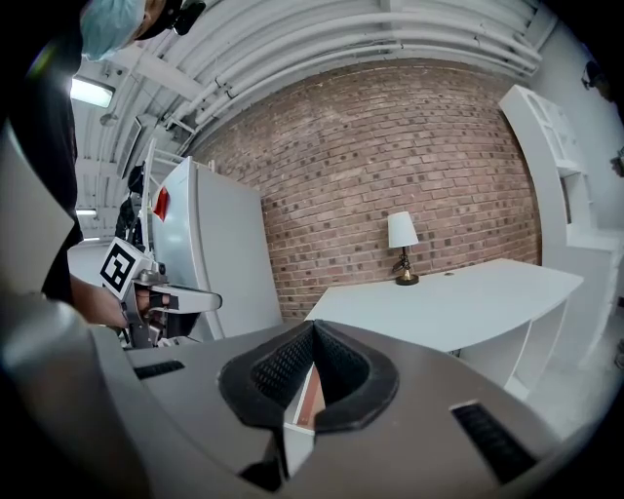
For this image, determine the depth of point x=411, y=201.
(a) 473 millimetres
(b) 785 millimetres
(b) 785 millimetres
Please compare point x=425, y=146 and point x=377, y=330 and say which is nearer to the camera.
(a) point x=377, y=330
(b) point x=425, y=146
(a) point x=377, y=330
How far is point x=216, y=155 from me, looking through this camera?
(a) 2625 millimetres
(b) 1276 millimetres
(b) 1276 millimetres
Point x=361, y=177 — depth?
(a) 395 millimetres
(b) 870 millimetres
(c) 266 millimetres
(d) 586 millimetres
(b) 870 millimetres
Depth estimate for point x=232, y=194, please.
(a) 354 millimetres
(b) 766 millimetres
(b) 766 millimetres
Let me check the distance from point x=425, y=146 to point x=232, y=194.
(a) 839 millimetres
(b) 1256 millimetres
(b) 1256 millimetres
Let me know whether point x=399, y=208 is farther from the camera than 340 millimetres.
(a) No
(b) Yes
(b) Yes
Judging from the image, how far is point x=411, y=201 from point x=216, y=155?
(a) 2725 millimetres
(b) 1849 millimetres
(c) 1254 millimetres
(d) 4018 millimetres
(b) 1849 millimetres
